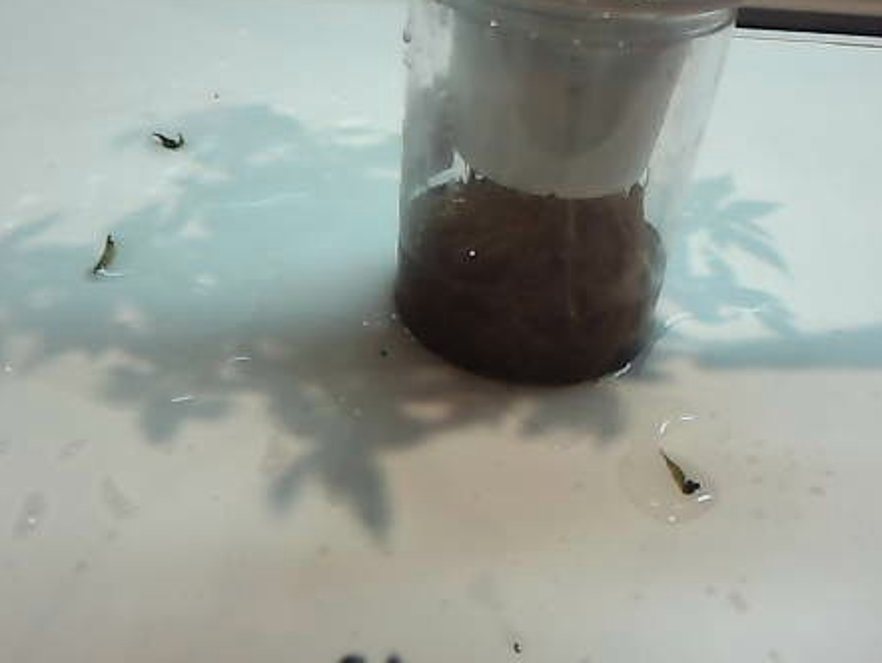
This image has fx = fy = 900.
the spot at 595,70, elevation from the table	113 mm
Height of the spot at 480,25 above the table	121 mm
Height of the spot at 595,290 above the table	35 mm
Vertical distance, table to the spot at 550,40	121 mm
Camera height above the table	209 mm
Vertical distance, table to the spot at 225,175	0 mm
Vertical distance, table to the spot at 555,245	52 mm
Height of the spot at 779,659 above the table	0 mm
